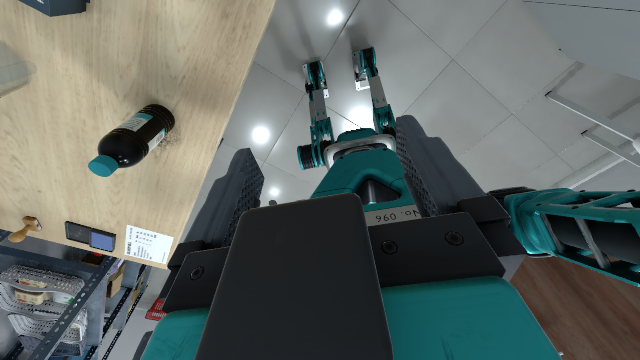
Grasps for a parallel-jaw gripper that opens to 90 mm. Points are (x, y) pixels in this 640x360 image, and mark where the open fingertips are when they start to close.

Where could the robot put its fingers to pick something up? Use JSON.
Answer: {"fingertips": [[91, 143], [133, 170]]}

